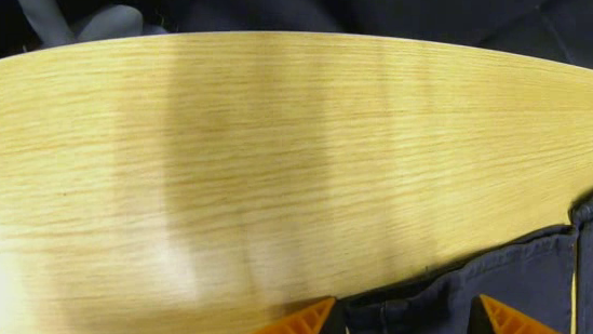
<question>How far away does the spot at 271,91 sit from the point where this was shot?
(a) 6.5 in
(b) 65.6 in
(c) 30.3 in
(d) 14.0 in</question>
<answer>a</answer>
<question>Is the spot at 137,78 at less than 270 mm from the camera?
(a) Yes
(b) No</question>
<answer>a</answer>
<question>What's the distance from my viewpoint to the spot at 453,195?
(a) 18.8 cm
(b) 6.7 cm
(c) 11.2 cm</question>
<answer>a</answer>
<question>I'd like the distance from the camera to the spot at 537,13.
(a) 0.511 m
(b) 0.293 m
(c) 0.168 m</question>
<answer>a</answer>
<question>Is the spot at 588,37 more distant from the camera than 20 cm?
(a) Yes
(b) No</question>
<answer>a</answer>
